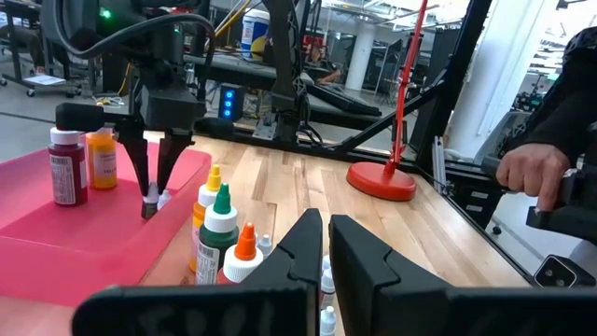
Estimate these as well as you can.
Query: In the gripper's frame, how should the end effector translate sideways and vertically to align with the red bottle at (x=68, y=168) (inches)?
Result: 12.0 inches to the left, 2.8 inches down
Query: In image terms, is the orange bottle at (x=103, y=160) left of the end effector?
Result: Yes
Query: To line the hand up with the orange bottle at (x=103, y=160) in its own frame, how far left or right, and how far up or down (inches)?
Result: 11.6 inches to the left, 3.0 inches down
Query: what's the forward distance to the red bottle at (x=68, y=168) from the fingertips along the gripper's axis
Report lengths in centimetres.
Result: 25.7 centimetres
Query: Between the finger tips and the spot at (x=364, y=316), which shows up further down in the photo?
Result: The spot at (x=364, y=316)
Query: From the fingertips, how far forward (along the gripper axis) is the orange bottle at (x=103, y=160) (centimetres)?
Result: 30.9 centimetres
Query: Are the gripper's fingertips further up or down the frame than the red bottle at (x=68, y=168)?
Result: Down
